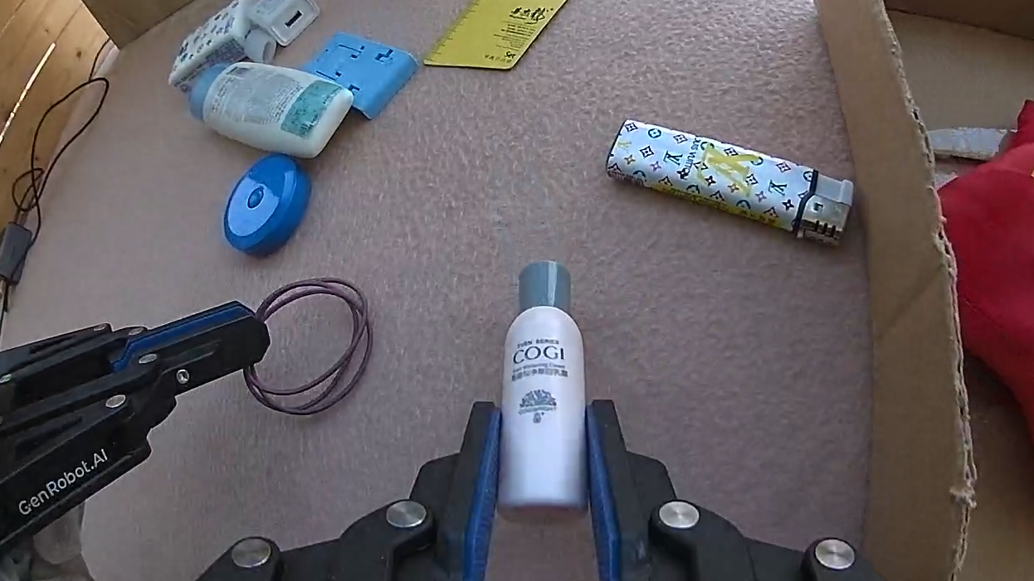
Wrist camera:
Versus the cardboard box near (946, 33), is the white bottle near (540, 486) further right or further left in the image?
left
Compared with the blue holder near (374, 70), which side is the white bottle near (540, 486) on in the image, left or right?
right
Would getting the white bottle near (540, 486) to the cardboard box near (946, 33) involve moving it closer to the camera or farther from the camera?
farther
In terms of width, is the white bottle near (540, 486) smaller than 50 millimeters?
yes
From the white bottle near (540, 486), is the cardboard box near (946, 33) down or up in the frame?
up
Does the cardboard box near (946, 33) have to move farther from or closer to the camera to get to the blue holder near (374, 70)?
farther
